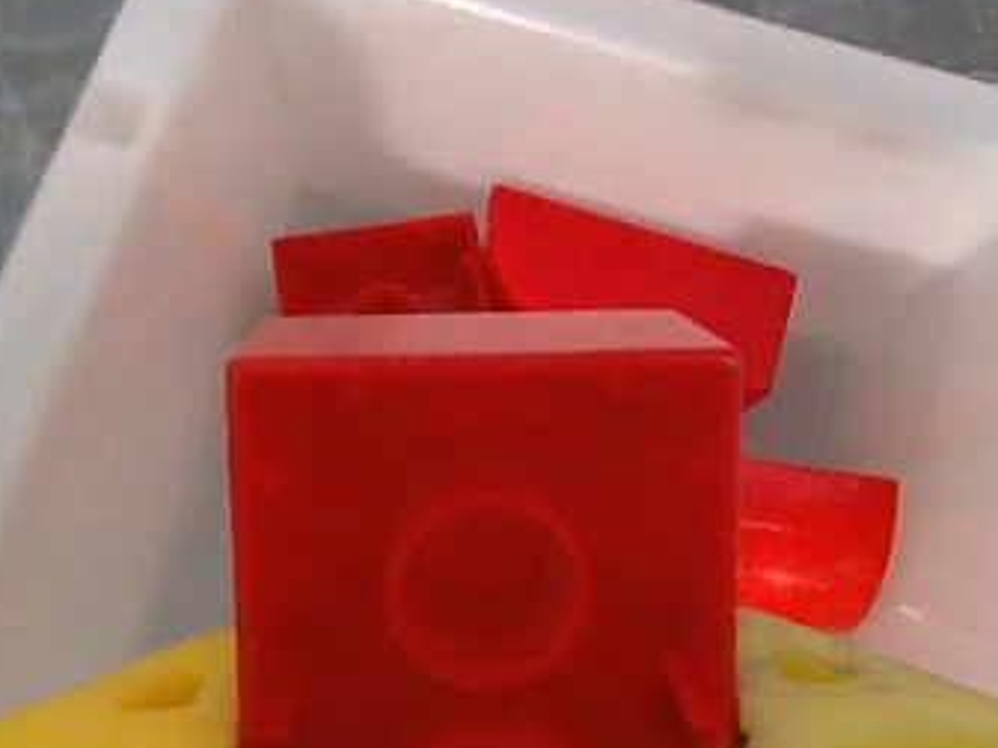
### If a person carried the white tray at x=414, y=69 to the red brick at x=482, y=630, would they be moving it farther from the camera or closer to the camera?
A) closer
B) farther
A) closer

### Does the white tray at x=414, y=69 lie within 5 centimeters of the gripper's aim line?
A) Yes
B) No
A) Yes

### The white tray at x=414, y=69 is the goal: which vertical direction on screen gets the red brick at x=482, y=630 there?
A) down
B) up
B) up

